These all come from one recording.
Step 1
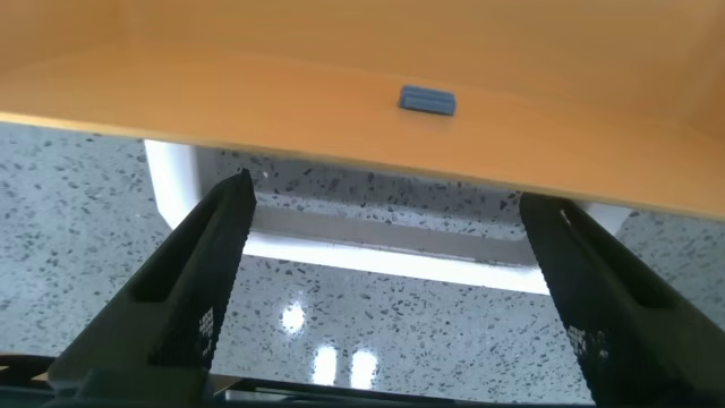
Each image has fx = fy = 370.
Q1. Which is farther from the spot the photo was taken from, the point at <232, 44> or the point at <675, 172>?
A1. point at <232, 44>

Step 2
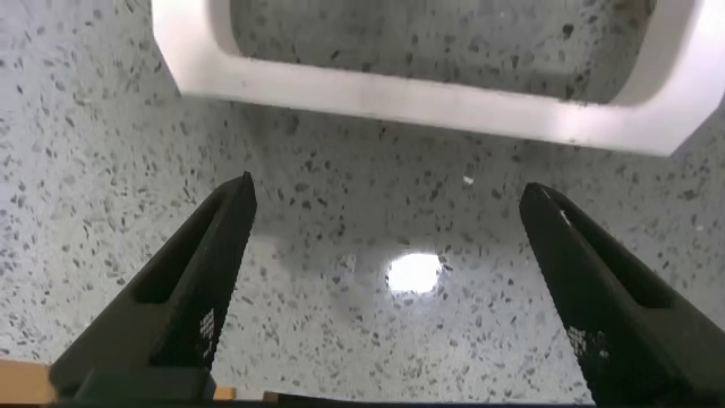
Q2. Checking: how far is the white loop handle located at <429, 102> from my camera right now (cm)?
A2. 9.6

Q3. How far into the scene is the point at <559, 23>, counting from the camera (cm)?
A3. 11.9

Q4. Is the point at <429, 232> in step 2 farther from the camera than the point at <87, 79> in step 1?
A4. Yes.

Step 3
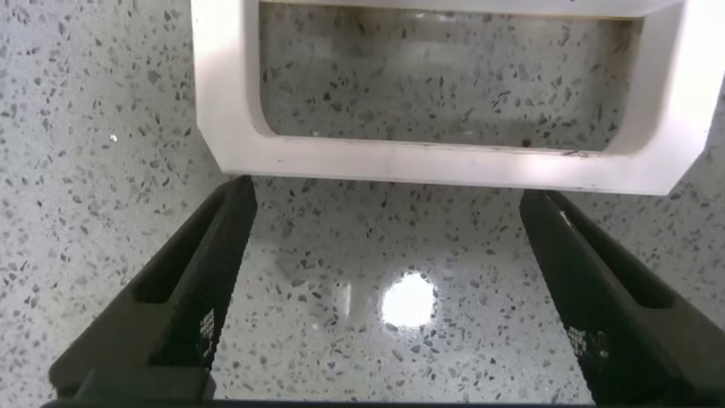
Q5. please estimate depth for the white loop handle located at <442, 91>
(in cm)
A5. 13.6

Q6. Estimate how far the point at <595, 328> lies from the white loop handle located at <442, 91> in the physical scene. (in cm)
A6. 9.1

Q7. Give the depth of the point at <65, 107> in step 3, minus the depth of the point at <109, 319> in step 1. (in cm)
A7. 6.7

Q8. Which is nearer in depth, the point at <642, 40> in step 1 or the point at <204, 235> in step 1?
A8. point at <204, 235> in step 1

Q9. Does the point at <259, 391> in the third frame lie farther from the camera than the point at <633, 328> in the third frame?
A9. Yes.

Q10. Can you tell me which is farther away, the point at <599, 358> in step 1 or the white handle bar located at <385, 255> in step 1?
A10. white handle bar located at <385, 255> in step 1

